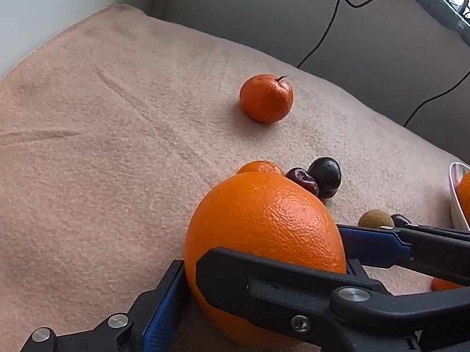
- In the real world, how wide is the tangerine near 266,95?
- approximately 4.0 cm
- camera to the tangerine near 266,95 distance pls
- approximately 19.6 cm
